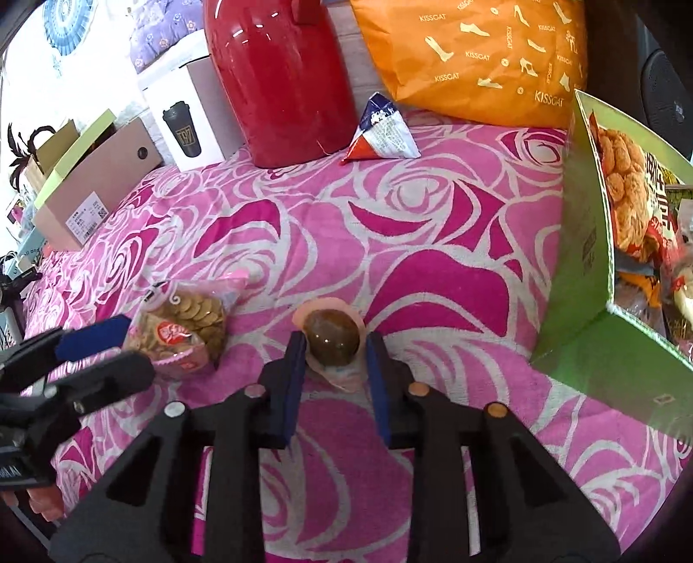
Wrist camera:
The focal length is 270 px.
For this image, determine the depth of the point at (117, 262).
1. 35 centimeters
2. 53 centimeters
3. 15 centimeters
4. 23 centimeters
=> 4.
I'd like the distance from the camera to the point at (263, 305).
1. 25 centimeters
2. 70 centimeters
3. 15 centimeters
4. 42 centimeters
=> 3.
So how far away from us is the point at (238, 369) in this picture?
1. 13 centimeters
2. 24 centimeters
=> 1.
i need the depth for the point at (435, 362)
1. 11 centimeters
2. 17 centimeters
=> 1.
